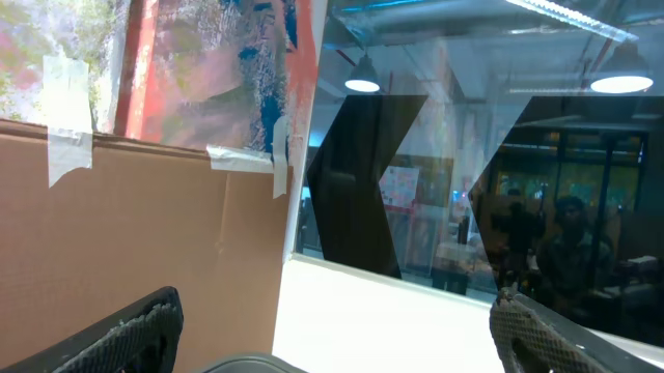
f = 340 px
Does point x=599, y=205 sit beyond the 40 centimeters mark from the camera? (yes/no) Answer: yes
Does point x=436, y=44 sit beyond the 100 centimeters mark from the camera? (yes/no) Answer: no
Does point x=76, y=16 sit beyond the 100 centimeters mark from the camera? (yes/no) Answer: no
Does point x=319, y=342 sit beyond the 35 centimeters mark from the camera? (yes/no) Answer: yes
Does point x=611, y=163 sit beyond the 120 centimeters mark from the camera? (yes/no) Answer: no
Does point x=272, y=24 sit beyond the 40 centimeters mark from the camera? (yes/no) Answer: yes
